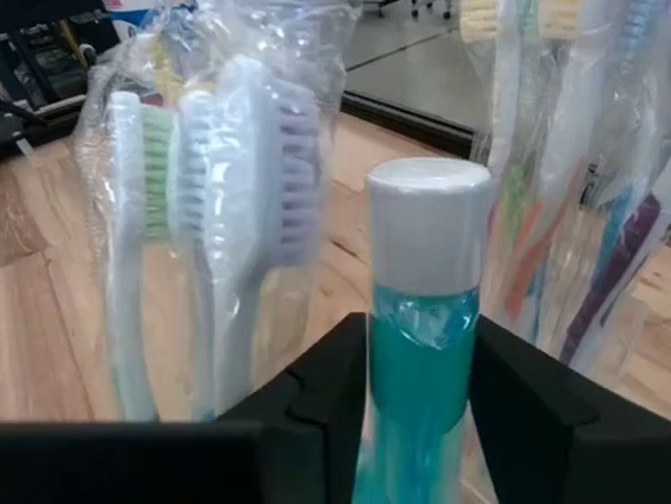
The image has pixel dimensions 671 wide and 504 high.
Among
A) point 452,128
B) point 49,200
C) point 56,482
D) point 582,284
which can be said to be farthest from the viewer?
point 49,200

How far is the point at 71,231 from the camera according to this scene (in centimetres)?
41.8

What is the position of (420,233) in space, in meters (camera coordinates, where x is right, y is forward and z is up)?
(0.014, 0.076, 0.003)

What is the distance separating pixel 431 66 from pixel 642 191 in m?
3.47

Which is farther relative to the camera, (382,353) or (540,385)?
(382,353)

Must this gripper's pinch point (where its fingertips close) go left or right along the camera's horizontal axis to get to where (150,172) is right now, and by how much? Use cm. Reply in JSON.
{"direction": "left", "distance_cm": 5.4}

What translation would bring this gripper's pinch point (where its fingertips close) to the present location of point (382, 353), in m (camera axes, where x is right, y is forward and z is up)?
(-0.010, -0.021, -0.001)

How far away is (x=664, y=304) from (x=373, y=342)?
21.9 centimetres

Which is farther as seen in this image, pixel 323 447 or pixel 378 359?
pixel 378 359

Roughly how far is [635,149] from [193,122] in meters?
0.10

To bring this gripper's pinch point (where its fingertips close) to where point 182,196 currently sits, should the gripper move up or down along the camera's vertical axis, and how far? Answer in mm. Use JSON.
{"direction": "up", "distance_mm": 29}

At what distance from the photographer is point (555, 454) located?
5.9cm

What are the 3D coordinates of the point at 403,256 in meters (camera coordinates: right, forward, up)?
(0.012, 0.079, -0.001)

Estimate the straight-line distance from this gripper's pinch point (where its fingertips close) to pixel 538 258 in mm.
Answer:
49

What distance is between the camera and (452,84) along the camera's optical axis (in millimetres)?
2919

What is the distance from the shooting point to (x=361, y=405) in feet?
0.29

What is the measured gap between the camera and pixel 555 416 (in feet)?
0.19

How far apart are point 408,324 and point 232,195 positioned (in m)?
0.04

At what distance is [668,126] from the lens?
0.308ft

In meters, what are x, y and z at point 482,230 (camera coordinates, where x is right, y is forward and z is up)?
(0.026, 0.078, 0.004)

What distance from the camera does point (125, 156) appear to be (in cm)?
8.6

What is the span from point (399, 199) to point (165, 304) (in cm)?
26.8

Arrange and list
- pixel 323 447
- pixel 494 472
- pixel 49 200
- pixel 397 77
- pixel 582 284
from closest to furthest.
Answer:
pixel 323 447
pixel 494 472
pixel 582 284
pixel 49 200
pixel 397 77

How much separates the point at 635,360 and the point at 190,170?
22.1cm

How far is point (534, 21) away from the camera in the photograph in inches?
4.61

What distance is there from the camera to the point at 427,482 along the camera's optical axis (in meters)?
0.09

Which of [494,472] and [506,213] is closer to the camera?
[494,472]
